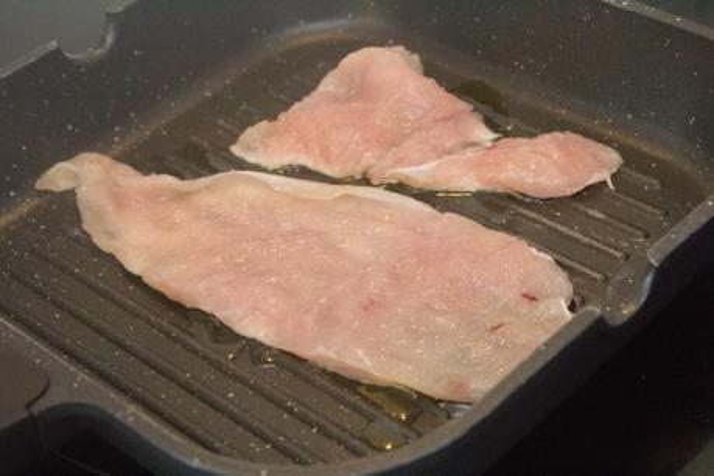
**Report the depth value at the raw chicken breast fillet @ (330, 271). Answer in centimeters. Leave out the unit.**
62.7

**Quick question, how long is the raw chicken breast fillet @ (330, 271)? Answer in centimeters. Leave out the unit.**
19.0

